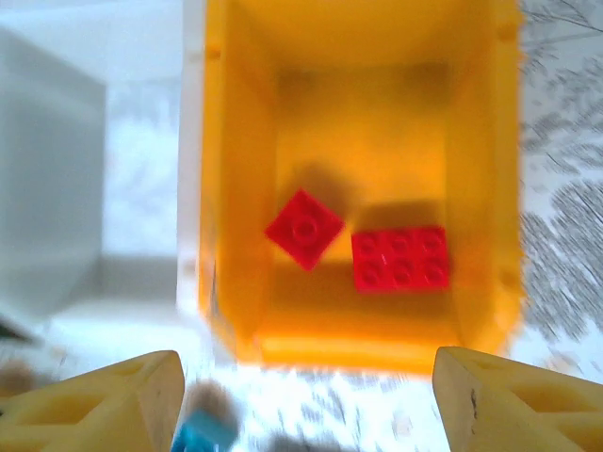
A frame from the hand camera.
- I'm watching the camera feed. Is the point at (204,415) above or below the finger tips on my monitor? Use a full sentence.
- In the photo, the point at (204,415) is below the finger tips.
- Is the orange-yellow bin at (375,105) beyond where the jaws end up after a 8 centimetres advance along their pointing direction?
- Yes
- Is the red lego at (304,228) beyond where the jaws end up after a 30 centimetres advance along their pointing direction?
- No
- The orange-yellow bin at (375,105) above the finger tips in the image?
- Yes.
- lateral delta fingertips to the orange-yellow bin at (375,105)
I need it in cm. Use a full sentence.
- The lateral offset of the orange-yellow bin at (375,105) from the gripper fingertips is 4.1 centimetres to the right.
